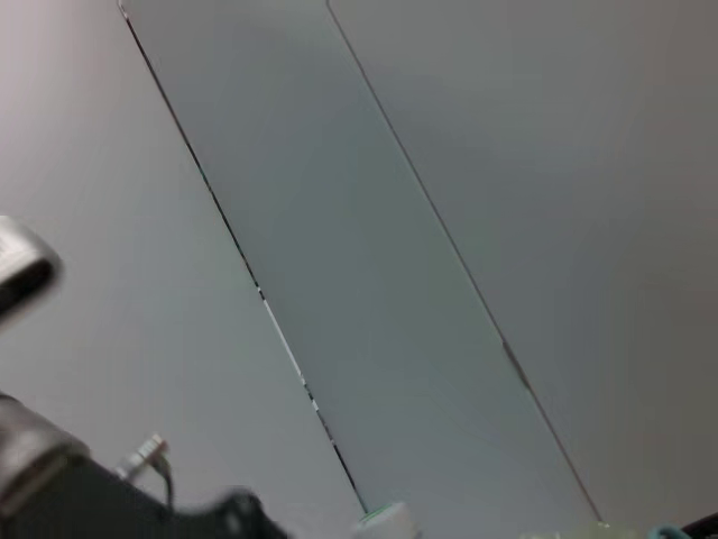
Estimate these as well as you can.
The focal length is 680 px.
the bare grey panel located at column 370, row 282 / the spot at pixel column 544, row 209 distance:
26 cm
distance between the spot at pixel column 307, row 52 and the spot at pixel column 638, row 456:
50 cm
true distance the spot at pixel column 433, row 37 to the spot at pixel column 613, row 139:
19 cm
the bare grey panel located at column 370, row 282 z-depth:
76 cm
